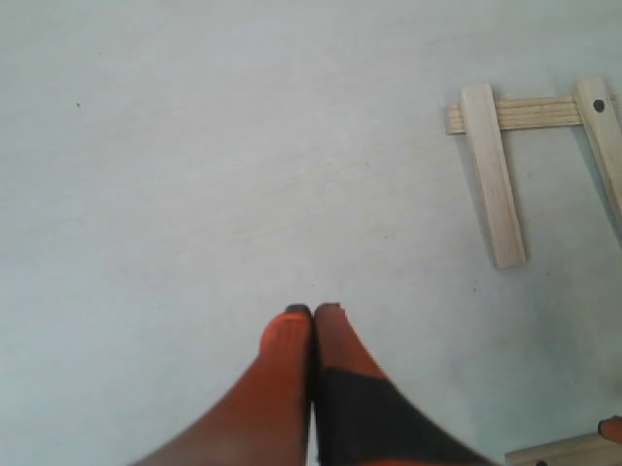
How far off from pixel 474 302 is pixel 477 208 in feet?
0.185

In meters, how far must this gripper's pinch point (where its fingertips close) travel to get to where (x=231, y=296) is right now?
0.156

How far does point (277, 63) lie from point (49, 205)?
0.152 metres

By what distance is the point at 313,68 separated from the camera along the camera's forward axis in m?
0.292

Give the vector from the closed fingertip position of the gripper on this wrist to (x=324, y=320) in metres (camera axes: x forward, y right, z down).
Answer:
(-0.015, 0.002, -0.008)

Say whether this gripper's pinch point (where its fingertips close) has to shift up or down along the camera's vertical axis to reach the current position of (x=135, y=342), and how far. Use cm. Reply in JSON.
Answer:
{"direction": "down", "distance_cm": 3.9}

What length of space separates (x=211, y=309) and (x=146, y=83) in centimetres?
13.5

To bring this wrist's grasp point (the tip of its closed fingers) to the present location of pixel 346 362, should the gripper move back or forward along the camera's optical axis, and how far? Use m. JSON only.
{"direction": "back", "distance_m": 0.032}

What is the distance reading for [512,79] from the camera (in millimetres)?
305

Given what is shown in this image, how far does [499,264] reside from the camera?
0.938 feet

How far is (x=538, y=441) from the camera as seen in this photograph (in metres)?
0.277

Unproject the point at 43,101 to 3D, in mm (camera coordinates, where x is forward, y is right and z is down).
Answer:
(271, -149, -62)

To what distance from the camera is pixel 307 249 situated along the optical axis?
0.908 feet

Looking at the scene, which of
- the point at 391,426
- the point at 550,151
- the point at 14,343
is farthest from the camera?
the point at 550,151

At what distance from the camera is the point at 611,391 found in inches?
11.23

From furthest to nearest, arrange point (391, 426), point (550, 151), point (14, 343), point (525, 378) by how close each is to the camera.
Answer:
point (550, 151)
point (525, 378)
point (14, 343)
point (391, 426)

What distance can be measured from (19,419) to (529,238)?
0.300m

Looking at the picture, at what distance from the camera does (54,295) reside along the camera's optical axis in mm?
259

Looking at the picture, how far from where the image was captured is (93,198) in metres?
0.267

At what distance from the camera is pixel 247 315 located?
10.56 inches

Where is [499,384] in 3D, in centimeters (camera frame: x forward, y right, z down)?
(27.9, 10.9, 10.0)

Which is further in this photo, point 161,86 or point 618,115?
point 618,115

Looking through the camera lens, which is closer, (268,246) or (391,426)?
(391,426)

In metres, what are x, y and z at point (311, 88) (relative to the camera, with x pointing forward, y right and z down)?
(0.290, 0.001, -0.074)

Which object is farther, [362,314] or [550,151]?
[550,151]

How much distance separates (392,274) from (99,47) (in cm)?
21.5
